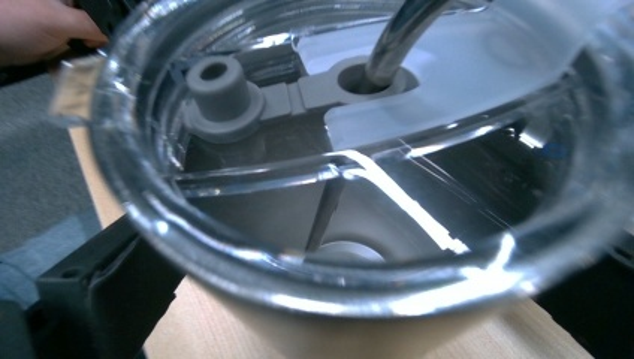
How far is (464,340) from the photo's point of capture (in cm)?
18.5

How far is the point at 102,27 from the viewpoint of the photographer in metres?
0.282

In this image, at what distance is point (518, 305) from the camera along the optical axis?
19.2 cm

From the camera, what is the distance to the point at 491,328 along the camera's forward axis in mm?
187

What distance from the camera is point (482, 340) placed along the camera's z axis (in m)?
0.184

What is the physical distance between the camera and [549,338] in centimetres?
18.3
